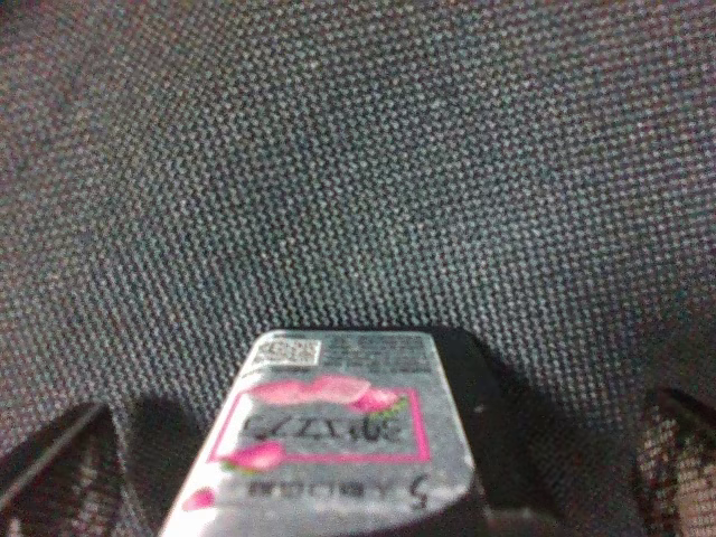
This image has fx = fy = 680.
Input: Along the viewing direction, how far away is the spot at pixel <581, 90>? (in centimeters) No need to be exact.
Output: 12cm
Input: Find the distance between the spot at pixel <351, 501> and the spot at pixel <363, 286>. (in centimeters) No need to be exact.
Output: 7cm
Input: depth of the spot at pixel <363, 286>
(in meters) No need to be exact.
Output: 0.13m
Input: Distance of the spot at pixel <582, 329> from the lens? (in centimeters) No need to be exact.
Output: 13cm
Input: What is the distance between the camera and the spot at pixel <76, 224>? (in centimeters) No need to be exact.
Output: 13cm
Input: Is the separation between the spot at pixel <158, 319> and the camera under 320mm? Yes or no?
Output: Yes
